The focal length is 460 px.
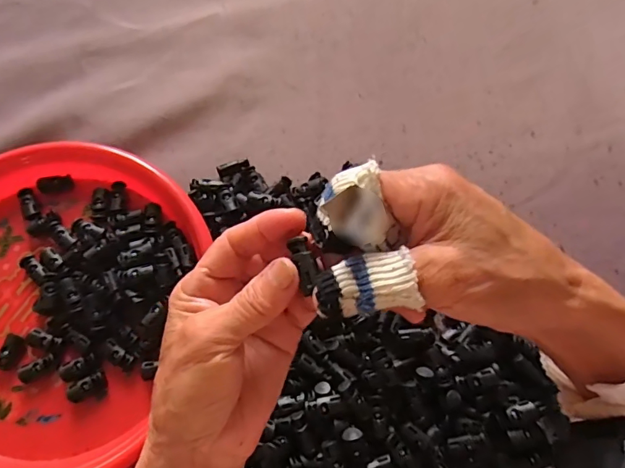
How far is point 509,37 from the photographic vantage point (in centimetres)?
44.6

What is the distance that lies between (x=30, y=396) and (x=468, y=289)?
32.3cm

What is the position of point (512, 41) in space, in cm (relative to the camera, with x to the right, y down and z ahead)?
(18.5, -17.8, 44.5)

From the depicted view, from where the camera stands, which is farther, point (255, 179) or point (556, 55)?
point (556, 55)

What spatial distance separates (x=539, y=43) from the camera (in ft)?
1.46

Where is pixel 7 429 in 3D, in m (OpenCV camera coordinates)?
(-0.224, 0.144, 0.327)

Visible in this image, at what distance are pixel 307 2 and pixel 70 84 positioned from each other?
0.765 feet

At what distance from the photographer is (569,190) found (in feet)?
1.32

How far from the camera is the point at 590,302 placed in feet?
0.65

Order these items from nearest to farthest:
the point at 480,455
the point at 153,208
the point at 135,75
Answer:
the point at 480,455
the point at 153,208
the point at 135,75

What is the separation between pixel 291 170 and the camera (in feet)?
1.31

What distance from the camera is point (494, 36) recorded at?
0.45 metres

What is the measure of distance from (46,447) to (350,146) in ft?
1.09

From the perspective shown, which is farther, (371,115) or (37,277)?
(371,115)

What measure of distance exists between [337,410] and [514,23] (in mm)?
386

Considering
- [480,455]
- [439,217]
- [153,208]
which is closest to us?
[439,217]

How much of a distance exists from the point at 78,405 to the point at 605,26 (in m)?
0.56

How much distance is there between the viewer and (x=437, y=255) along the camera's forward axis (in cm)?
19.2

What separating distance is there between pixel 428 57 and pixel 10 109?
0.38m

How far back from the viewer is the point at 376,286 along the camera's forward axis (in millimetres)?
194

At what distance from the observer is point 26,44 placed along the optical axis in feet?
1.41

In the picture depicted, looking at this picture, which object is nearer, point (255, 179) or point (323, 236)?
point (323, 236)

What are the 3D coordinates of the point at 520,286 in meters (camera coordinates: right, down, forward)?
(0.082, 0.021, 0.190)
